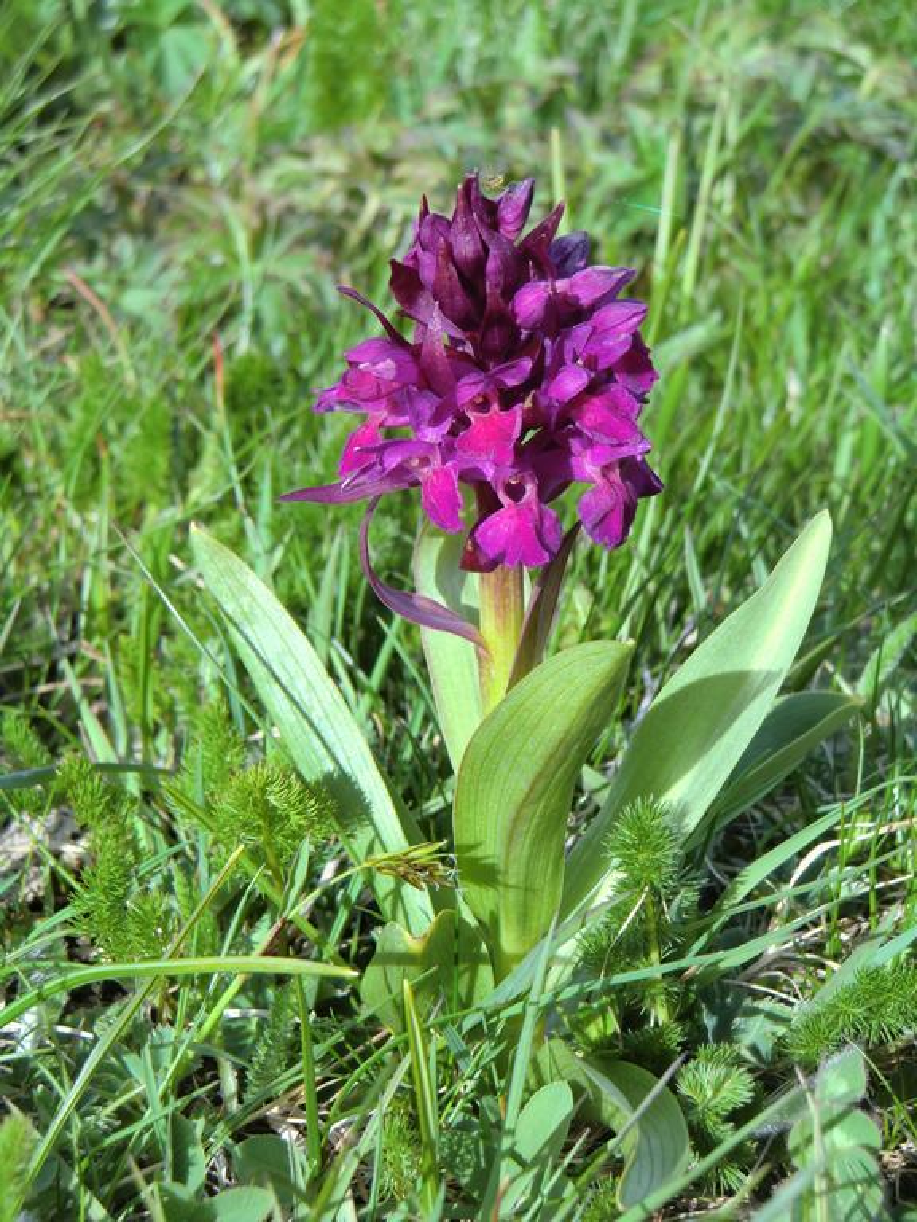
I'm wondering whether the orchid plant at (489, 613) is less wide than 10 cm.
Yes
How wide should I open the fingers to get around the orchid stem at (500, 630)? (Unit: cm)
0.6
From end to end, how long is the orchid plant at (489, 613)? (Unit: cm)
15.4
